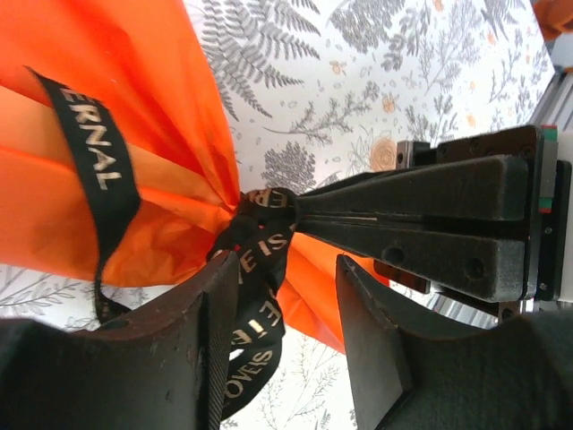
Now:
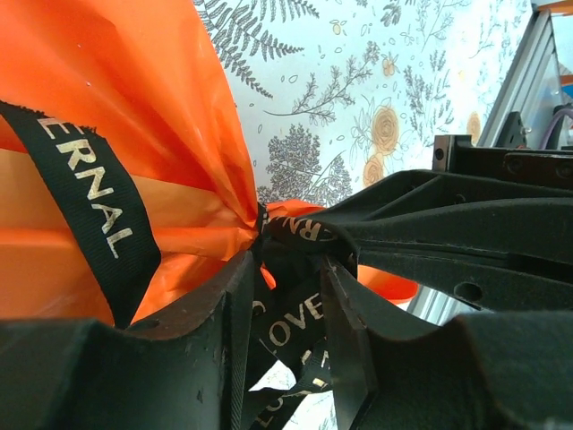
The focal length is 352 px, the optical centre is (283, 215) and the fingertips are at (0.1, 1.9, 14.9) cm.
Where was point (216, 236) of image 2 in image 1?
[196, 205]
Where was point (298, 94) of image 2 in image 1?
[296, 117]
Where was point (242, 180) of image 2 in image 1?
[226, 168]
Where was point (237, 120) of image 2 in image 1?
[225, 119]
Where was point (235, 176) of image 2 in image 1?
[221, 164]
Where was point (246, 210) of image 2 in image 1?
[229, 195]
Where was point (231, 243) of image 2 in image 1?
[211, 217]
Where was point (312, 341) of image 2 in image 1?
[255, 288]
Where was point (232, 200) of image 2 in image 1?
[215, 182]
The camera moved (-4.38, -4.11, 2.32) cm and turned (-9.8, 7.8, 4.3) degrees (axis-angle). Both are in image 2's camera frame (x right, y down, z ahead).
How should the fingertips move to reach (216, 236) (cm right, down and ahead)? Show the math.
Match in image 1: (196, 205)
Lens distortion: small
Corrected for the turn = (196, 205) rotated by (9.8, -7.8, -4.3) degrees = (138, 151)
Disparity in y = 151 - 236 = -85 px
Pixels from centre = 151 - 215 = -64 px
Depth = (focal length * move down - pixels from centre * move ahead) / disparity = (352 * (-4.11) - (-64) * 2.32) / (-85) = (-1446.72 - (-148.48)) / (-85) = -1298.24 / (-85) = 15.3 cm
Right of the camera = (x - centre x) * depth / focal length = (216 - 283) * 15.3 / 352 = -2.9 cm
Down from the camera = (y - centre y) * depth / focal length = (236 - 215) * 15.3 / 352 = 0.9 cm
Offset = (right, down, depth) - fingertips = (-2.9, 0.9, 15.3) - (0.1, 1.9, 14.9) = (-3.0, -1.0, 0.4) cm
Is that point where the fingertips would close? maybe
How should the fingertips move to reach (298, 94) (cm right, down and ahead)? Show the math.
Match in image 1: (296, 117)
Lens distortion: small
Corrected for the turn = (296, 117) rotated by (9.8, -7.8, -4.3) degrees = (237, 48)
Disparity in x = 237 - 298 = -61 px
Pixels from centre = 237 - 283 = -46 px
Depth = (focal length * move right - pixels from centre * move ahead) / disparity = (352 * (-4.38) - (-46) * 2.32) / (-61) = (-1541.76 - (-106.72)) / (-61) = -1435.04 / (-61) = 23.5 cm
Right of the camera = (x - centre x) * depth / focal length = (298 - 283) * 23.5 / 352 = 1.0 cm
Down from the camera = (y - centre y) * depth / focal length = (94 - 215) * 23.5 / 352 = -8.1 cm
Offset = (right, down, depth) - fingertips = (1.0, -8.1, 23.5) - (0.1, 1.9, 14.9) = (0.9, -10.0, 8.6) cm
Is that point where the fingertips would close? no
